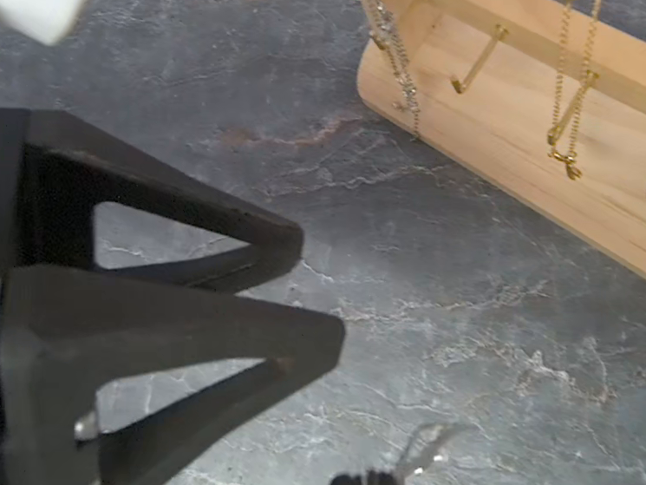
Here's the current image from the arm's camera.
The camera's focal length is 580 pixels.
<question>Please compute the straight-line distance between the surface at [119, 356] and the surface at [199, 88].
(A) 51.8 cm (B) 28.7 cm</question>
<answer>(B)</answer>
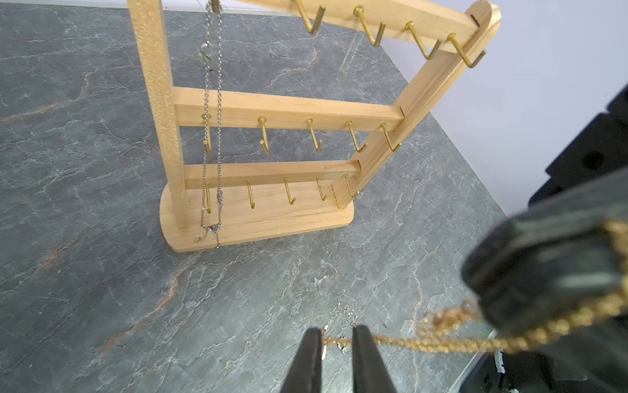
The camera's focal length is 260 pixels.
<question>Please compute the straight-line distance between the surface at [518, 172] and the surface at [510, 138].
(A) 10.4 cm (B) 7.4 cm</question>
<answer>(B)</answer>
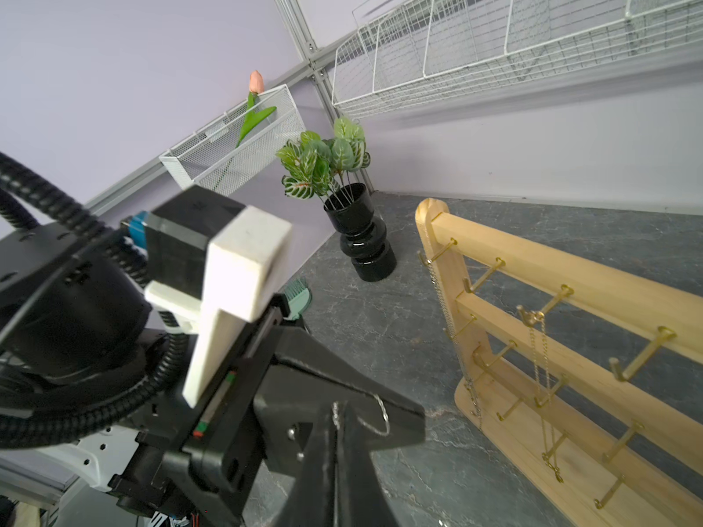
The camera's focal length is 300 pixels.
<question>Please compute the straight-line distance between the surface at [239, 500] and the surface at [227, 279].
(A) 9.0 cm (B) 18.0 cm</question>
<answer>(A)</answer>
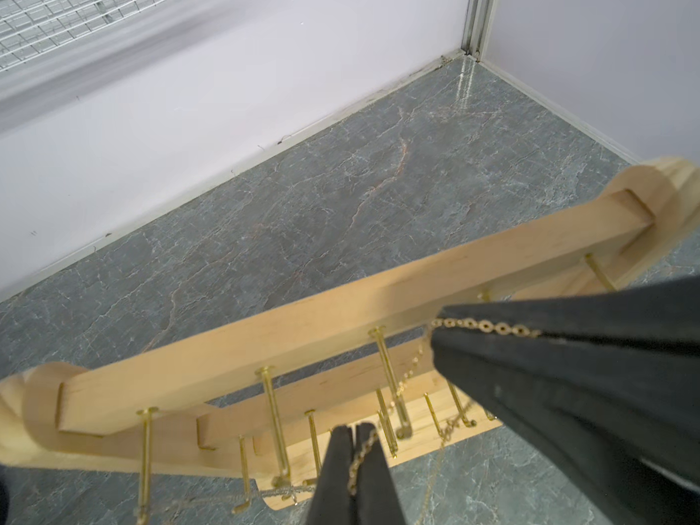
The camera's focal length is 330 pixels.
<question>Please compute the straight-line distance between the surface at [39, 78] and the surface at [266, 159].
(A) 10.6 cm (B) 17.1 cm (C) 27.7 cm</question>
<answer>(C)</answer>
